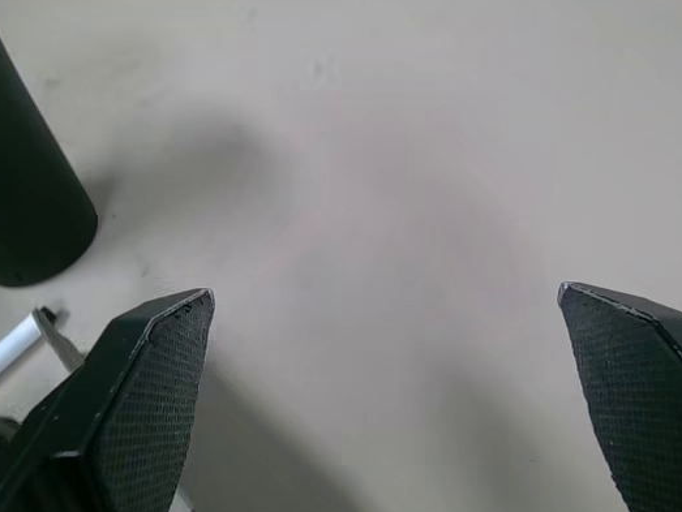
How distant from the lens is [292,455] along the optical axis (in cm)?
17.4

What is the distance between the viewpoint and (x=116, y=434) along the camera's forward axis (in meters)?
0.061

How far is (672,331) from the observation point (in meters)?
0.072

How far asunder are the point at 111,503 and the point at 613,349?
0.076 m

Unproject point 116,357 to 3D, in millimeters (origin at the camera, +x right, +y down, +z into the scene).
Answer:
(-30, 14, 68)

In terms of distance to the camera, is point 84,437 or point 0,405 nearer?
point 84,437

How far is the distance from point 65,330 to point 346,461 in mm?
135

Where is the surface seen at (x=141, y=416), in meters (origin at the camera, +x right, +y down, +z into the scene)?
(-0.026, 0.021, 0.067)

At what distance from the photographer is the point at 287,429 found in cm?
18.0

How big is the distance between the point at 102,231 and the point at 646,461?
0.802 ft

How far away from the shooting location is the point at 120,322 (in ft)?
0.249

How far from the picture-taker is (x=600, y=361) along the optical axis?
0.284ft

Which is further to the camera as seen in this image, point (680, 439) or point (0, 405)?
point (0, 405)

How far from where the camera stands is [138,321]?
0.249ft

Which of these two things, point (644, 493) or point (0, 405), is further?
point (0, 405)

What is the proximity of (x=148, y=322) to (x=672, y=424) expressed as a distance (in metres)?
0.074

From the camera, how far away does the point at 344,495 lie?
164 mm

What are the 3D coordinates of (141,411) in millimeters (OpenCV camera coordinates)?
(-26, 20, 67)

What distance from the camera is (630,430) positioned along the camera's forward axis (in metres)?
0.077

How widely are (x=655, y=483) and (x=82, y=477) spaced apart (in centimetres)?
7.4

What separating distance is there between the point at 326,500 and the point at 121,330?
11.6cm
